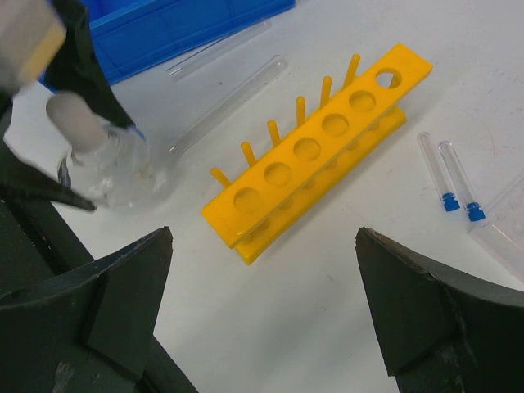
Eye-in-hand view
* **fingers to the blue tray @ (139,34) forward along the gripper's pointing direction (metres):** 0.305
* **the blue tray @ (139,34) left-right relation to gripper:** left
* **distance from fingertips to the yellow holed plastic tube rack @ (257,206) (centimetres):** 10.5
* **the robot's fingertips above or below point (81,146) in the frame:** below
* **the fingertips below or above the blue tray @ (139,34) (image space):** below
